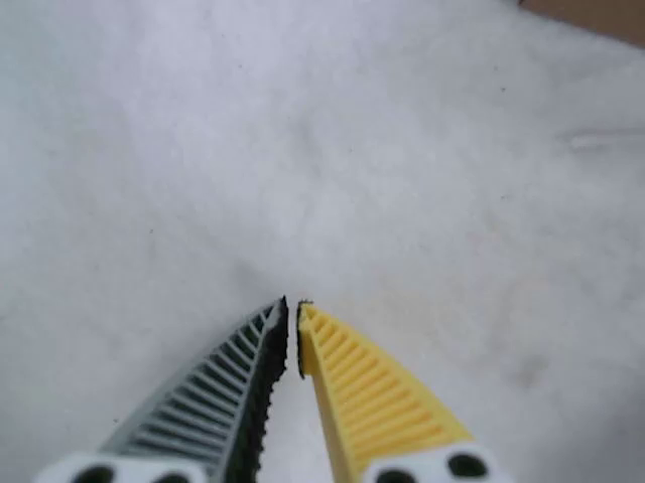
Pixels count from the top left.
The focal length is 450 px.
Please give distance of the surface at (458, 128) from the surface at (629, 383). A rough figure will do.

95 mm

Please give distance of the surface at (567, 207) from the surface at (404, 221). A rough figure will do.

49 mm

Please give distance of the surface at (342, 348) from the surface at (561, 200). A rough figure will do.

82 mm

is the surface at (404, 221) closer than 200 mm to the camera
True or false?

true

